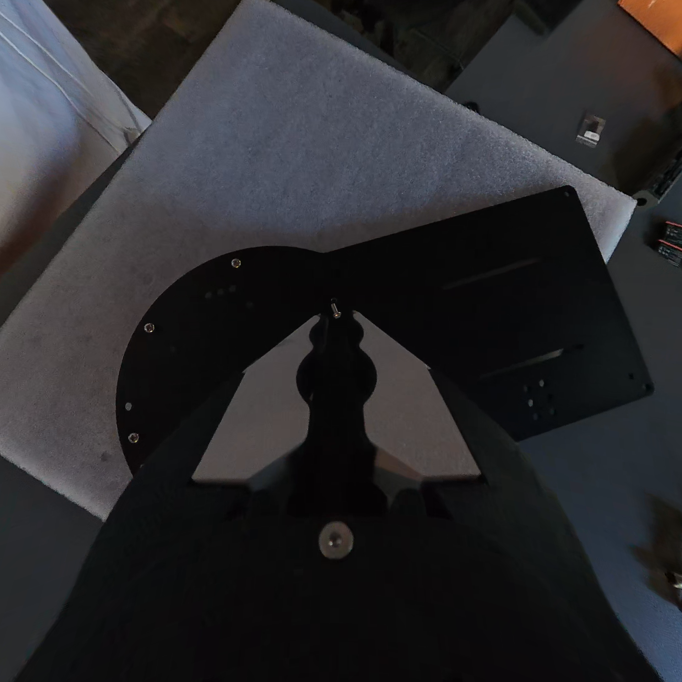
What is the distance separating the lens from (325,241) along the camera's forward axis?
169 mm

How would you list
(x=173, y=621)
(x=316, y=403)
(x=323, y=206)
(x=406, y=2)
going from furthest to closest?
1. (x=406, y=2)
2. (x=323, y=206)
3. (x=316, y=403)
4. (x=173, y=621)

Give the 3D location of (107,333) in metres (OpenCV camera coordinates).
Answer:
(-0.131, -0.004, 0.161)

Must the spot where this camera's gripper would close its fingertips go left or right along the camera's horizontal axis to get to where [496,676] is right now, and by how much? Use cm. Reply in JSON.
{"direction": "right", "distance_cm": 2.2}

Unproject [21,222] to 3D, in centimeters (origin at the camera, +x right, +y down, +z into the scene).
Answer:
(-19.7, -7.3, 17.6)

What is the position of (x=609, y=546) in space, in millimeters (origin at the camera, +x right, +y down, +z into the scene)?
(147, 113, 157)

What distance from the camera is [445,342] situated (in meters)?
0.159

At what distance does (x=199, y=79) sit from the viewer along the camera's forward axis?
0.178m

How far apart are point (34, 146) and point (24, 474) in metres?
0.187

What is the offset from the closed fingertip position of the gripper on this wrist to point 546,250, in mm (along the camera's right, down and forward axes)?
(121, -40, 14)

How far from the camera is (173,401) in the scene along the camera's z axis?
14.8 cm

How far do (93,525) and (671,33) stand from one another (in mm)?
1141

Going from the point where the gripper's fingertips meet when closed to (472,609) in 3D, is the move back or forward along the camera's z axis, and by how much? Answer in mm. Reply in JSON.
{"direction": "back", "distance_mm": 111}

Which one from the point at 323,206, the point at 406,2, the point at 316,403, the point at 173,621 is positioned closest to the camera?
the point at 173,621

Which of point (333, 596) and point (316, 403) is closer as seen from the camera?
point (333, 596)

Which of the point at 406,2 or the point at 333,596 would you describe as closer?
the point at 333,596

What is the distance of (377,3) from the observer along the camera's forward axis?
893mm

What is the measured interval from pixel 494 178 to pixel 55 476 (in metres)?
0.301

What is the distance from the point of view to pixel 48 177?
0.571 feet

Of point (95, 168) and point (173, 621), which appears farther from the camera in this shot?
point (95, 168)

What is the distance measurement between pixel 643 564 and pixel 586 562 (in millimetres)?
181

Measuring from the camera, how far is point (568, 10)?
0.579 m

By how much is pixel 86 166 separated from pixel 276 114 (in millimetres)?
125

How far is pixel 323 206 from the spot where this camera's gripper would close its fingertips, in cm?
7.0

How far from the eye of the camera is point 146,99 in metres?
1.332

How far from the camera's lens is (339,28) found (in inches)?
7.42

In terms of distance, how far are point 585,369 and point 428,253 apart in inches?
4.33
